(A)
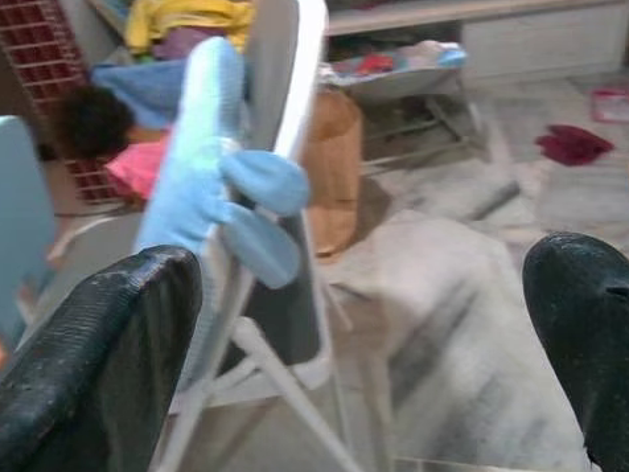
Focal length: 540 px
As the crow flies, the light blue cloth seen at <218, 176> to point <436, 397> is 723 mm.
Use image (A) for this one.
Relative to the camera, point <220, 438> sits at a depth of 995 mm.
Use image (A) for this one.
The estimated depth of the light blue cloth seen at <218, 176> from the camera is 432 mm.
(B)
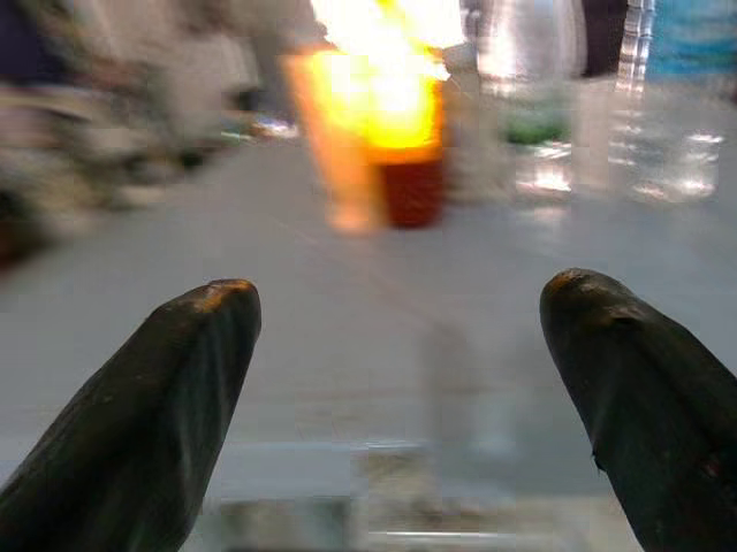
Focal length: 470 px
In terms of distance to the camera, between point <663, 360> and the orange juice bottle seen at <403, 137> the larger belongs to the orange juice bottle seen at <403, 137>.
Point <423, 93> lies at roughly 358 mm from the camera.
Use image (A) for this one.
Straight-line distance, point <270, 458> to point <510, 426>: 426 mm.
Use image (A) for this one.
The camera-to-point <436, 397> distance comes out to 988 mm.
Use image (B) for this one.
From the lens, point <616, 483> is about 74 mm away.
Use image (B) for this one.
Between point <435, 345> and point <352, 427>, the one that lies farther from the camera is point <435, 345>.
